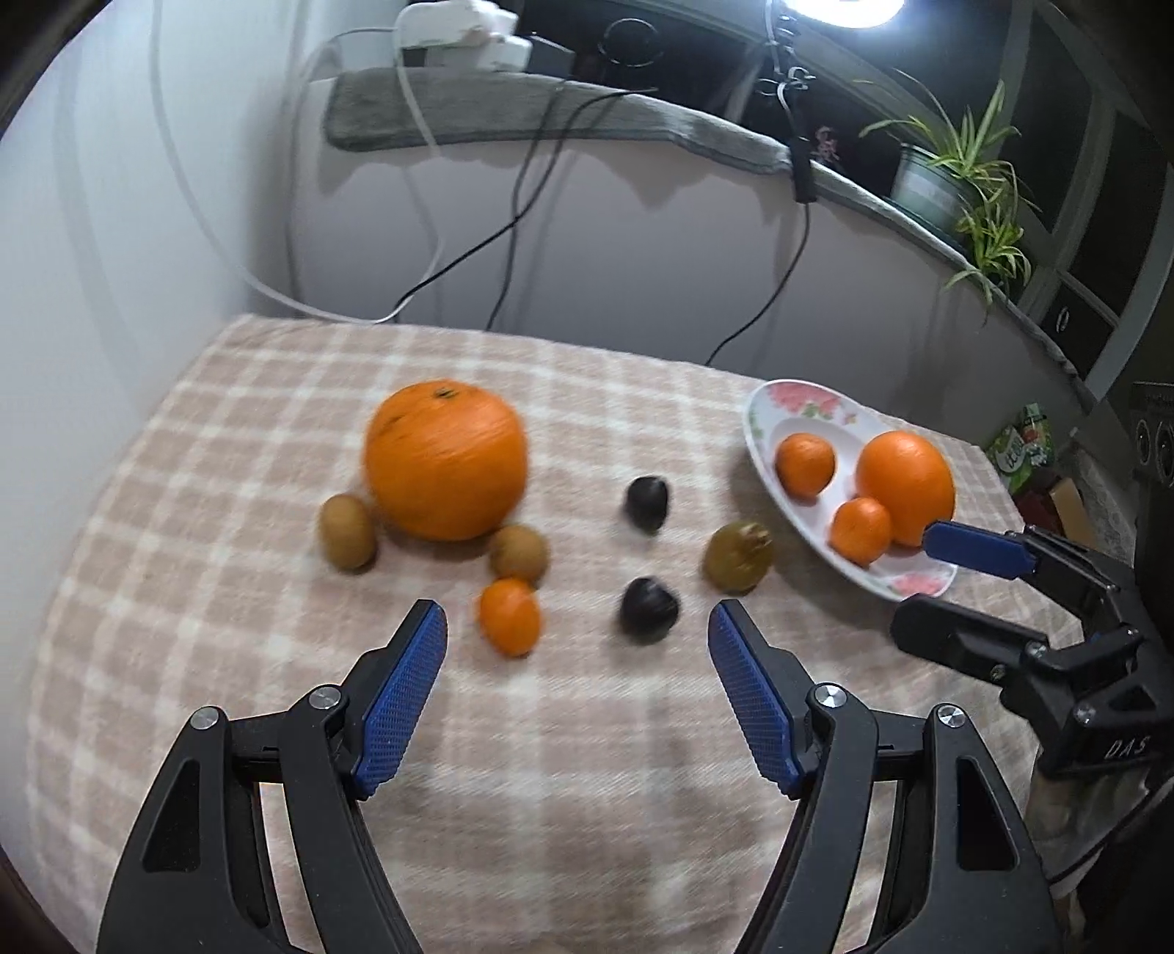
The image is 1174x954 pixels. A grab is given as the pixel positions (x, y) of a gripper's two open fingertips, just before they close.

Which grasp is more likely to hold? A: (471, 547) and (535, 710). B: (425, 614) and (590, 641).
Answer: B

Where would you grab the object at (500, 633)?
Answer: [[450, 608], [568, 633]]

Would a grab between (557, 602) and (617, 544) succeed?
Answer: No

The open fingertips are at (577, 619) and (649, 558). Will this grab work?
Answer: No

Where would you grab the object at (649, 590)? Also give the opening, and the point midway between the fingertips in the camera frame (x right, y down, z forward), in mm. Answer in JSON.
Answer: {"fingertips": [[602, 619], [685, 611]], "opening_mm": 38, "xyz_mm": [28, 54, 183]}

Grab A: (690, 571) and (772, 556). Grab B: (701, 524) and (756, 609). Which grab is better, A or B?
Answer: B

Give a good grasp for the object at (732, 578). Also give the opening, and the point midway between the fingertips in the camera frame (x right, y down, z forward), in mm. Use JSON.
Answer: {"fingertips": [[715, 521], [754, 610]], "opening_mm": 51, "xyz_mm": [75, 37, 208]}

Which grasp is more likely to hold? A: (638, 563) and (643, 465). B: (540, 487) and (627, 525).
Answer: A

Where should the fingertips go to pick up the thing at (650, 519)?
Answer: [[602, 489], [683, 531]]

